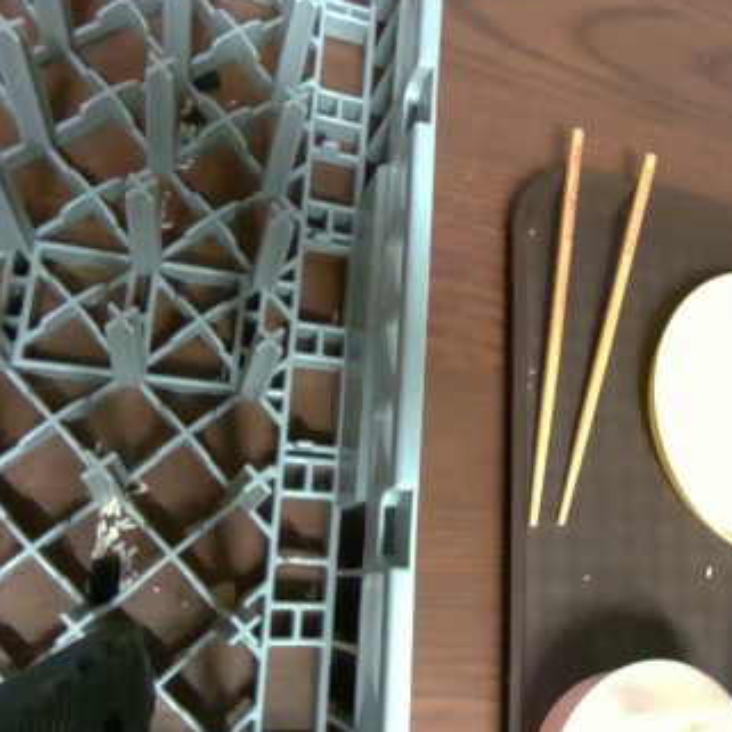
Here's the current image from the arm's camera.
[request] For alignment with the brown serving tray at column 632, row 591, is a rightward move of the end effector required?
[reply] Yes.
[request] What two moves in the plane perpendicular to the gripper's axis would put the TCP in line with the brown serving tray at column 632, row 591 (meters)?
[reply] 0.088 m to the right, 0.207 m down.
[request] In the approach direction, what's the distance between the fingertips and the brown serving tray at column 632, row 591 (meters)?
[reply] 0.257 m.
